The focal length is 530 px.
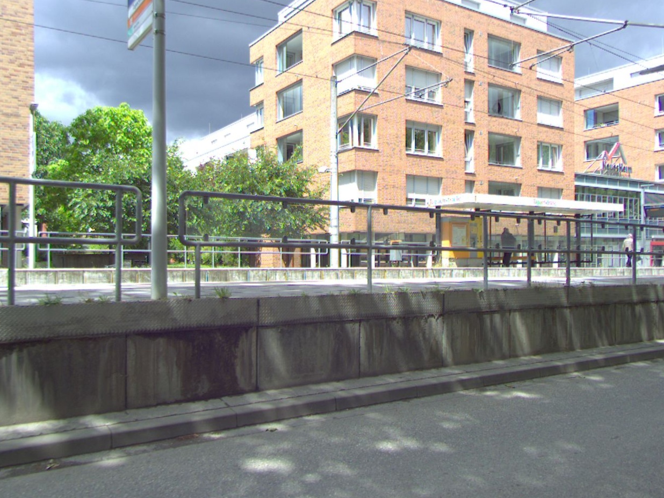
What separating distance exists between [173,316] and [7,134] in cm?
1680

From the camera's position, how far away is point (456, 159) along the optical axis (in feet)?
101

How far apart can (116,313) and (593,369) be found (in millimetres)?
5833

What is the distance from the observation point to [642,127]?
158 ft

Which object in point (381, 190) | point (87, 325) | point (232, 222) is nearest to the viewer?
point (87, 325)

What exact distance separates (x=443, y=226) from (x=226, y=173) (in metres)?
9.01

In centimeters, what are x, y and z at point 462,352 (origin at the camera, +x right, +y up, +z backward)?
(150, -116, -642)

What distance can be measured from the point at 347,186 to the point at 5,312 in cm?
2399

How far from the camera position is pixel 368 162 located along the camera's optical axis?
88.3 ft

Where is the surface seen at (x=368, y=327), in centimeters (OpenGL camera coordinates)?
(37, -79, -559)

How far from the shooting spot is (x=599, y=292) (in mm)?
8197

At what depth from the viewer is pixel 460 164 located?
31.1 meters

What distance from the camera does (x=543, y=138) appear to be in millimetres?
36100

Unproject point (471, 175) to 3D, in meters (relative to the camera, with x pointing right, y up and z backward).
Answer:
(7.86, 4.05, -31.52)

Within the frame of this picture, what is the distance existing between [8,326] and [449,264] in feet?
53.3

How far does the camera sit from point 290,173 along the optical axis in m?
21.7

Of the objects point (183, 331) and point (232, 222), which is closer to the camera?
point (183, 331)

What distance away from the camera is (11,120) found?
17.2 metres

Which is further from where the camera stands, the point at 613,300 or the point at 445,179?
the point at 445,179

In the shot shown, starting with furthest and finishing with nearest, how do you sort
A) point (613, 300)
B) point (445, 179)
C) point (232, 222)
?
1. point (445, 179)
2. point (232, 222)
3. point (613, 300)

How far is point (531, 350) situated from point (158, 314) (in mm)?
5073

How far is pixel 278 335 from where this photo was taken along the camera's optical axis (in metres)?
4.89
